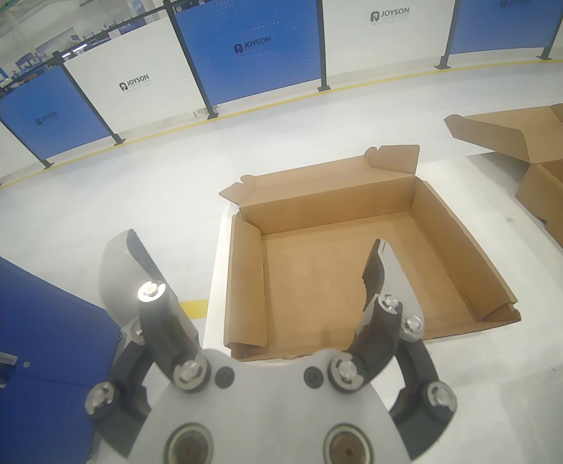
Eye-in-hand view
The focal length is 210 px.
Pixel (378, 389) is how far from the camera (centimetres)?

Looking through the camera, pixel (378, 389) is about 23.4 centimetres away.

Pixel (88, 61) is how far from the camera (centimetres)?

Looking through the camera, pixel (88, 61) is about 205.2 centimetres away.

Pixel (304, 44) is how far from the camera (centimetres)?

Looking through the camera, pixel (304, 44) is about 213.1 centimetres away.

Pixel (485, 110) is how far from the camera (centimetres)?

Looking through the camera, pixel (485, 110) is about 164.5 centimetres away.

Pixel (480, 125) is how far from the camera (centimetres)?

Looking through the camera, pixel (480, 125) is about 40.2 centimetres away.

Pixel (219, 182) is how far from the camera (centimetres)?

Looking through the camera, pixel (219, 182) is about 180.8 centimetres away.

